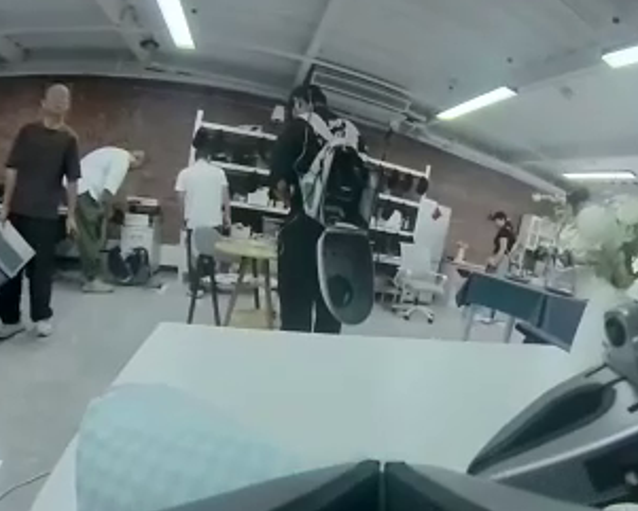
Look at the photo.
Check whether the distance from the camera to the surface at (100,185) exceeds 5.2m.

No.

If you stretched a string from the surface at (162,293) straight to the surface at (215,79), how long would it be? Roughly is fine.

2.9m.

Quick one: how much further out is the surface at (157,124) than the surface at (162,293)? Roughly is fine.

0.9m.

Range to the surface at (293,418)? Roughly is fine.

0.3m.

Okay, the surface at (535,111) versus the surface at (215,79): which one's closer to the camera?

The surface at (535,111).

